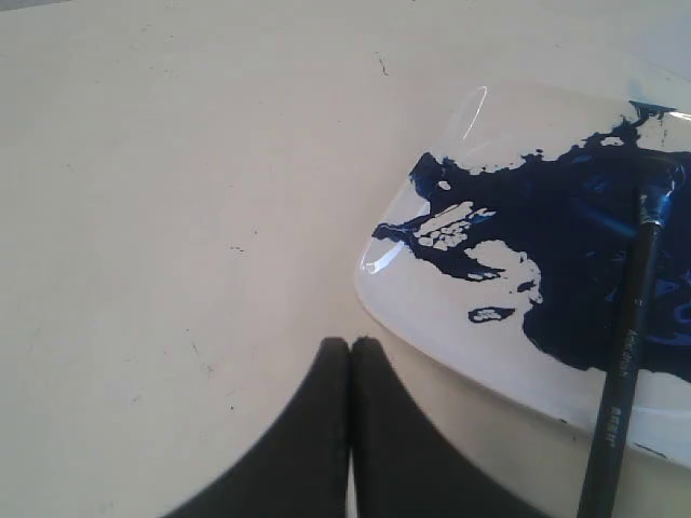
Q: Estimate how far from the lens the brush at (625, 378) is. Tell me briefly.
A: The brush at (625, 378) appears at a camera distance of 9.3 inches.
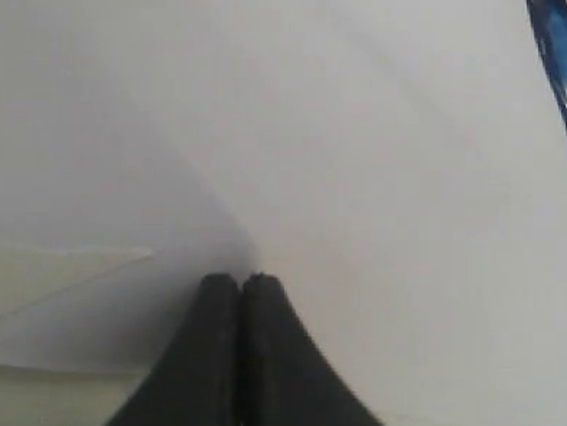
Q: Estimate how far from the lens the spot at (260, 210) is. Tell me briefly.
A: The spot at (260, 210) appears at a camera distance of 5.5 inches.
